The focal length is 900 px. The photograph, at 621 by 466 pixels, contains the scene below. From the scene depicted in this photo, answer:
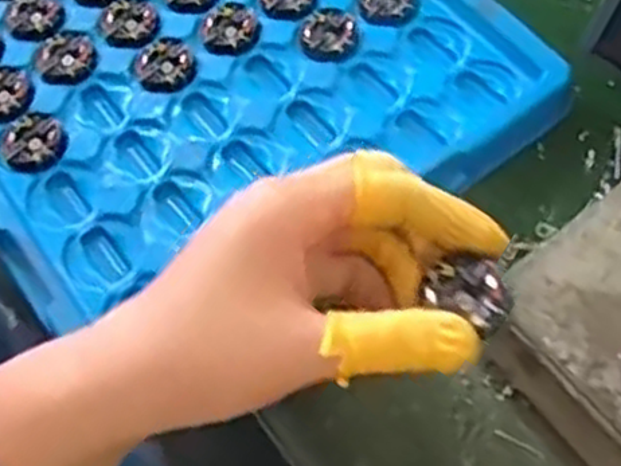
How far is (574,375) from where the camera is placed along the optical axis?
34.0cm

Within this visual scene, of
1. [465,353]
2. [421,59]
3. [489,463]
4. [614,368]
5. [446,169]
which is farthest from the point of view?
[421,59]

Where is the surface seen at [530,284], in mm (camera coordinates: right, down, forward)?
(87, 20, 361)

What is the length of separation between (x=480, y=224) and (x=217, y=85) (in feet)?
0.682

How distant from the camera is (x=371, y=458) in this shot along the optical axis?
38.1 centimetres

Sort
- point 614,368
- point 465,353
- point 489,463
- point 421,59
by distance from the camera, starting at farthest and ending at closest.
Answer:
point 421,59, point 489,463, point 614,368, point 465,353

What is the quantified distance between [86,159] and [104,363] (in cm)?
17.9

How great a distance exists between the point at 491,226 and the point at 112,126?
8.91 inches

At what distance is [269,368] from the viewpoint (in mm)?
294

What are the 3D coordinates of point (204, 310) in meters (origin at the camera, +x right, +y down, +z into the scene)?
(-0.033, 0.024, 0.290)

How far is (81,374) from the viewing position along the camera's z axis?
29.4 centimetres

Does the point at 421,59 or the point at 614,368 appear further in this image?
the point at 421,59

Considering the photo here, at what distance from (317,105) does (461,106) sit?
73mm

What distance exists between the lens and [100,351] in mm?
297

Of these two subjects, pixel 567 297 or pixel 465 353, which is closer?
pixel 465 353

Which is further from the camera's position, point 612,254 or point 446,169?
point 446,169

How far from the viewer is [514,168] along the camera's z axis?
1.452 feet

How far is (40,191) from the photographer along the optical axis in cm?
44.8

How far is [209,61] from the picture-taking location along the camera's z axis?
1.552ft

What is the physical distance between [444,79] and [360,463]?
0.197 meters

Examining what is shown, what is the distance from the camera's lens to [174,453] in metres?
1.006

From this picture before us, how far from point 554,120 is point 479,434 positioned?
0.161m

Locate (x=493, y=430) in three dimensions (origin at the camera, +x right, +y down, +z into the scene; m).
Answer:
(0.075, 0.080, 0.381)
